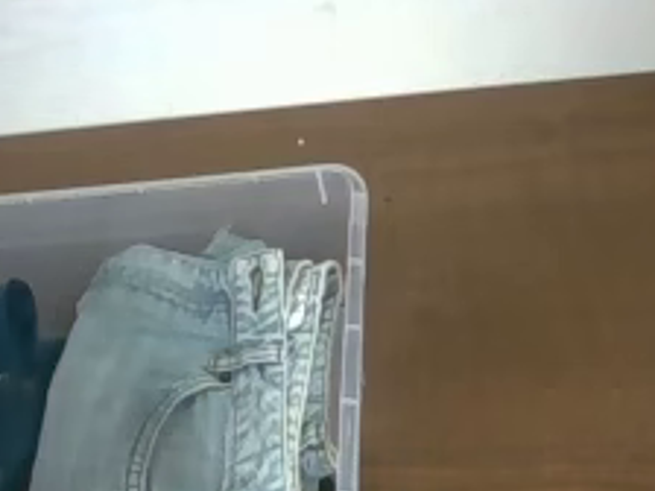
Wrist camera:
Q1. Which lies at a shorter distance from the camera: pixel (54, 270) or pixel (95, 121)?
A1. pixel (54, 270)

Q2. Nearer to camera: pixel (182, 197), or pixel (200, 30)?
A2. pixel (182, 197)

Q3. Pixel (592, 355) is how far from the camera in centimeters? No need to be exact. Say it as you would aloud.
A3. sixty-six centimetres

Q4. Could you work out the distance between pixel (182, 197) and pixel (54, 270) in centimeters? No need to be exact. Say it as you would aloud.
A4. thirteen centimetres

